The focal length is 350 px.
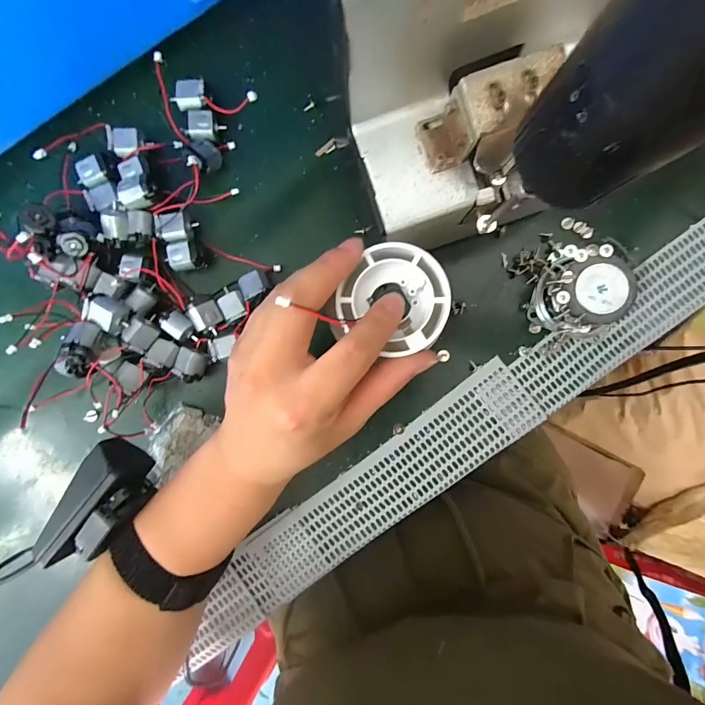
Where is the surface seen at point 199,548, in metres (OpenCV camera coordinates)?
(-0.084, 0.108, 0.195)

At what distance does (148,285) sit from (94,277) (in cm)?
3.5

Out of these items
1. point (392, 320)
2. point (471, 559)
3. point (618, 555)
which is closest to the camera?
point (392, 320)

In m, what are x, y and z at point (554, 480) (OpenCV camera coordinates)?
(0.207, 0.131, 0.363)

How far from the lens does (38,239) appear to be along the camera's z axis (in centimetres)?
22.0

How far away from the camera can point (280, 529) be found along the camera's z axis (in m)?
0.256

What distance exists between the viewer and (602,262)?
0.717 feet

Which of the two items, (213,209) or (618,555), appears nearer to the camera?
(213,209)

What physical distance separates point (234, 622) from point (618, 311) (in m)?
0.335

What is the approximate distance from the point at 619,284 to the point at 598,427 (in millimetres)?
702

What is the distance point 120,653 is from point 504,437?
26.0 centimetres

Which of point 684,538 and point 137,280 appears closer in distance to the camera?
point 137,280

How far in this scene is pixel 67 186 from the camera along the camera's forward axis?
24.8 centimetres

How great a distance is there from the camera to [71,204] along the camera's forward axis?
247 mm

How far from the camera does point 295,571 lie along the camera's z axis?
0.253 m

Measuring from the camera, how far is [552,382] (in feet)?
0.806

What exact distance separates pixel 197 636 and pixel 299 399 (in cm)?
23.3

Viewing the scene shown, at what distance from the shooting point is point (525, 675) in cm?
17.2

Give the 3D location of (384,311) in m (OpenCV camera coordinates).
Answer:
(0.015, -0.019, 0.162)

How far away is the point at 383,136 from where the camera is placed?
6.73 inches

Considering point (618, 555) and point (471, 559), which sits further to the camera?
point (618, 555)

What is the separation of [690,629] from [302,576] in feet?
2.802

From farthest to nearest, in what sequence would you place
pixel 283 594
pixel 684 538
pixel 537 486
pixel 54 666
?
pixel 684 538 → pixel 537 486 → pixel 283 594 → pixel 54 666
